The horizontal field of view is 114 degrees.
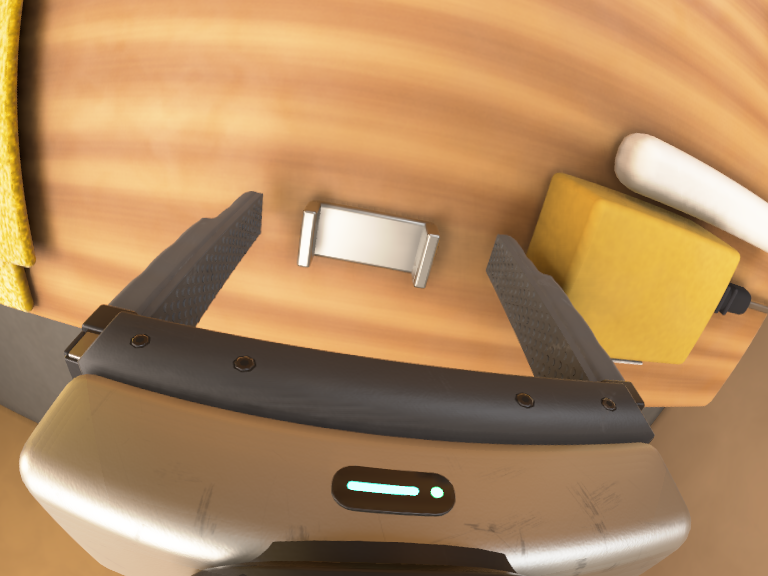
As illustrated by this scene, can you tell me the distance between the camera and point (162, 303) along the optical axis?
3.90 inches

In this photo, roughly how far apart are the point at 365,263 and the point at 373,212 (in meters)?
0.03

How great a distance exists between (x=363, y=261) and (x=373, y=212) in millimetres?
31

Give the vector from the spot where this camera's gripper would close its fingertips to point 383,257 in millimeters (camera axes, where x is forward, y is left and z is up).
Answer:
(24, -3, -12)

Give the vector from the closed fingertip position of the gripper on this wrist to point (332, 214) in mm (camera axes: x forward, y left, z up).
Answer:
(10, 27, 12)

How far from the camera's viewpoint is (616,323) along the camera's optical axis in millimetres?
189

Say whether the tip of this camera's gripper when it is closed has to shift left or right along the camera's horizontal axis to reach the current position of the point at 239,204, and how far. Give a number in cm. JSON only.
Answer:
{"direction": "left", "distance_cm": 6.6}

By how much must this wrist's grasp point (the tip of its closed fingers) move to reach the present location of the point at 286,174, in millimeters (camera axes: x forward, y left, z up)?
(4, 53, 35)

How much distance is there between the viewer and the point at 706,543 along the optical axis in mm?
892

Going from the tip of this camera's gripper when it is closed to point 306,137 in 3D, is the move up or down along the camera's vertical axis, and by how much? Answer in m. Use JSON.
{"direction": "up", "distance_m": 0.053}

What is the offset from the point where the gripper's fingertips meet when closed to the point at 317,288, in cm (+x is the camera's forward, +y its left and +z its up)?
(4.1, 4.0, -3.1)

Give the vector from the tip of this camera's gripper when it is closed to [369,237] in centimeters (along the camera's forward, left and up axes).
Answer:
(1.7, 0.6, -0.1)

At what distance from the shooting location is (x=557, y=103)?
187 mm

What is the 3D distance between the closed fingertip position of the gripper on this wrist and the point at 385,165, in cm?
3.8

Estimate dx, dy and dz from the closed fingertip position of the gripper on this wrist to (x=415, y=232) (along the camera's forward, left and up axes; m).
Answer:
(0.016, -0.021, 0.002)

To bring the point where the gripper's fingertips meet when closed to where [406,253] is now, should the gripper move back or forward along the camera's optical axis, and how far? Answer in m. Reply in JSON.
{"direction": "forward", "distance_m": 0.022}

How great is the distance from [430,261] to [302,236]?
0.07 metres

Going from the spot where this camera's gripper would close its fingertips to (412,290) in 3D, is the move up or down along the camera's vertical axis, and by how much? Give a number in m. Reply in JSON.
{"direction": "down", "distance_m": 0.032}

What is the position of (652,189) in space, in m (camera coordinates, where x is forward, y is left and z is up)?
(0.176, -0.152, 0.056)

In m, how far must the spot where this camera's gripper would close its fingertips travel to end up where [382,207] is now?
0.02
